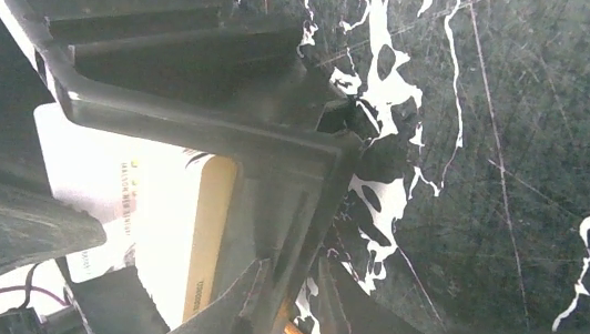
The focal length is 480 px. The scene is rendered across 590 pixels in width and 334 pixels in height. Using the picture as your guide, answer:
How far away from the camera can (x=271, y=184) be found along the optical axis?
12.2 centimetres

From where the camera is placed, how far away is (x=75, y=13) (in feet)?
0.419

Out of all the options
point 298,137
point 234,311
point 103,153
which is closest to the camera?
point 234,311

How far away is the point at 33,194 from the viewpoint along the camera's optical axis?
0.479ft

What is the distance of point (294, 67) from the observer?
15.4 cm

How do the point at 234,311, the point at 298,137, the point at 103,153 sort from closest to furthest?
the point at 234,311
the point at 298,137
the point at 103,153

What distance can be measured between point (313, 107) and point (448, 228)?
5.1cm

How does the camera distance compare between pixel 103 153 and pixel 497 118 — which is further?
pixel 103 153

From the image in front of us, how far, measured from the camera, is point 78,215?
0.498 ft

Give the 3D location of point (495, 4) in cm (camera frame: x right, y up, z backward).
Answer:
(4.4, 3.6, -10.8)

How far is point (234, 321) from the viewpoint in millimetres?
91

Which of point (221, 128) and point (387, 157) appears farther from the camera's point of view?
point (387, 157)

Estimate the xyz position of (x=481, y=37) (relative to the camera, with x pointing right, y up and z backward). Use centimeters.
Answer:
(4.3, 3.0, -11.2)

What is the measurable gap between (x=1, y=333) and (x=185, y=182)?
44.1 centimetres

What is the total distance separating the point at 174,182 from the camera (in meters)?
0.134

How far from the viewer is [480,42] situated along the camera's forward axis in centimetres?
11.3

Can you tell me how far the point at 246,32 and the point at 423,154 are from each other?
62 mm

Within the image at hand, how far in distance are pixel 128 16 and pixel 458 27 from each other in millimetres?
87

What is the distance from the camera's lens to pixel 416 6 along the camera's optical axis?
0.124 metres

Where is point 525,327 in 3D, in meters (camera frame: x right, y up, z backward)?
(0.060, -0.042, -0.121)

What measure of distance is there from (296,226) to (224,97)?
39 mm

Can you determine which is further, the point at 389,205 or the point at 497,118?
the point at 389,205

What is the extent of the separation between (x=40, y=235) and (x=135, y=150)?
0.047 meters
